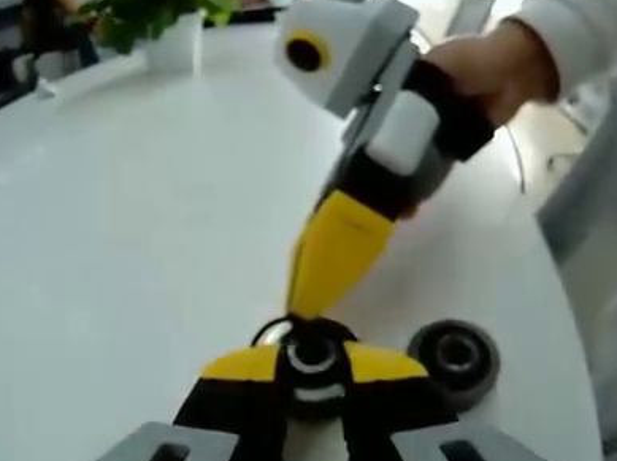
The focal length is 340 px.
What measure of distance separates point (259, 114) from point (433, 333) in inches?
13.20

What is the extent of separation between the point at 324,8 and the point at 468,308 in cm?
17.6

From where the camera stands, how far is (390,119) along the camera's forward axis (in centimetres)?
12.3

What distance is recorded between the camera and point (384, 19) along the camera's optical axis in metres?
0.140

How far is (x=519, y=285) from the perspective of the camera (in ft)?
0.554

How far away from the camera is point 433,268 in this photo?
0.186 metres

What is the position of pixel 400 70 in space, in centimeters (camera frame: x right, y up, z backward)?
(4.4, 7.5, -14.3)

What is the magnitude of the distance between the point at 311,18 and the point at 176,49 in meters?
0.611

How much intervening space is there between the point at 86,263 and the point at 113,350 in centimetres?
7.8

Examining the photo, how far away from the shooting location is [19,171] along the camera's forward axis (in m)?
0.301

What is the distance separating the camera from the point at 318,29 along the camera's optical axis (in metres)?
0.154

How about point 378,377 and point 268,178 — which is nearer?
point 378,377

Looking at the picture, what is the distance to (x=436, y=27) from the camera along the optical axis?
13.537 feet

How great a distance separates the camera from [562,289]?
0.529 ft

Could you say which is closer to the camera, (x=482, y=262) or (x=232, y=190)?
(x=482, y=262)

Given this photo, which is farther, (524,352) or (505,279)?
(505,279)

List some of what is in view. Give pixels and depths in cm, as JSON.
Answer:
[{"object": "wheel", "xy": [313, 355], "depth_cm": 13.0}]

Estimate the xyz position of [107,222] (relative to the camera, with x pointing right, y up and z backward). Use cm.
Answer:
(-15.3, 0.2, -22.5)
